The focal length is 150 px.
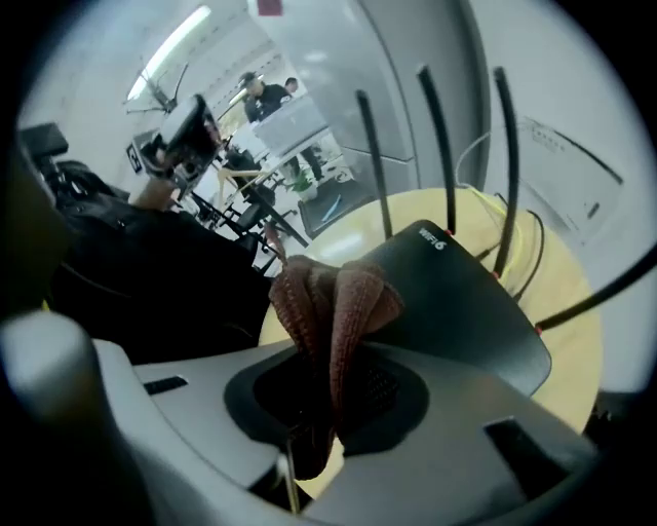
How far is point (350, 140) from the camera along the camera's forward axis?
0.586 meters

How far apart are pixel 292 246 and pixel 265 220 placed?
547 millimetres

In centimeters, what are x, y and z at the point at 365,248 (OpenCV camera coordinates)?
(6.7, -2.3, 28.1)

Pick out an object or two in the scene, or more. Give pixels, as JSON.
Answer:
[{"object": "reddish-brown cloth", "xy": [335, 304]}]

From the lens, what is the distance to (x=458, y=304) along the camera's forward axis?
129 millimetres

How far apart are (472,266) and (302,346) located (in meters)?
0.188

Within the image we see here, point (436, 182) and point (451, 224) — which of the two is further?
point (436, 182)

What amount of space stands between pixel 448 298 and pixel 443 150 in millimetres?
149

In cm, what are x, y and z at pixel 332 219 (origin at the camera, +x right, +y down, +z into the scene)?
(1.2, -20.6, 75.2)

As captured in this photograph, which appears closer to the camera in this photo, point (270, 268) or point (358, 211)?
point (358, 211)

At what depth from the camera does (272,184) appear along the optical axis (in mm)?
2920

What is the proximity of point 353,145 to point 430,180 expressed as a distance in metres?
0.365

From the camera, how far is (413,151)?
0.381 m

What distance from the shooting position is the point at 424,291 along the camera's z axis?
0.154 m

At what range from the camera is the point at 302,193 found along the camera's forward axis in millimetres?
904

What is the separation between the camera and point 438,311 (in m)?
0.137

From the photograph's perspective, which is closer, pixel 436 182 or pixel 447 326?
pixel 447 326

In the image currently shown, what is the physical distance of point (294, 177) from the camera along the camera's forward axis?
84.1 centimetres
